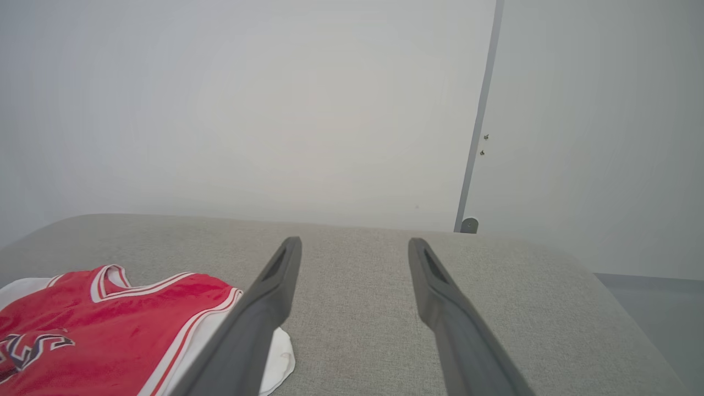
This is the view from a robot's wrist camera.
Quick one: depth of the garment at <110, 330>?
Roughly 0.263 metres
Tell me which of point <216, 73> and point <202, 268> is more distant from the lens.
Point <216, 73>
Looking at this photo, what's the depth of point <191, 89>?
Roughly 0.613 metres
What's the z-distance of point <435, 86> from the camera?
Roughly 0.562 metres
Next, the distance between point <435, 86> and the garment at <110, 330>.
Roughly 0.626 metres
For this image, determine the depth of point <577, 37>.
Roughly 0.526 metres
